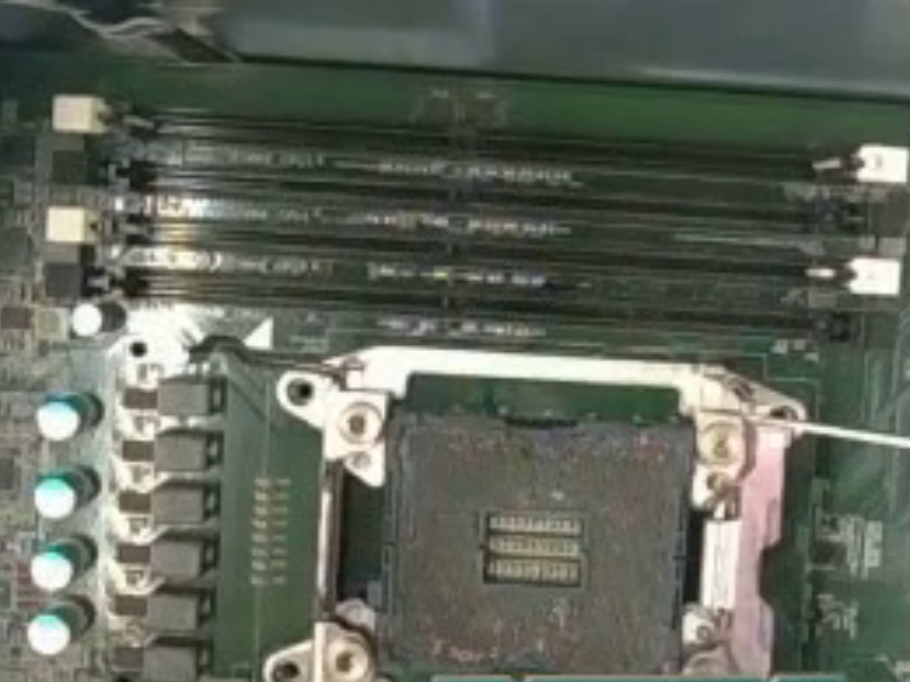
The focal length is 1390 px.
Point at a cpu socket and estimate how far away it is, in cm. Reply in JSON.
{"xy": [579, 515], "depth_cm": 27.2}
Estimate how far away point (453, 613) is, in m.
0.272
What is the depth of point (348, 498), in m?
0.272
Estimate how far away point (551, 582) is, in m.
0.272
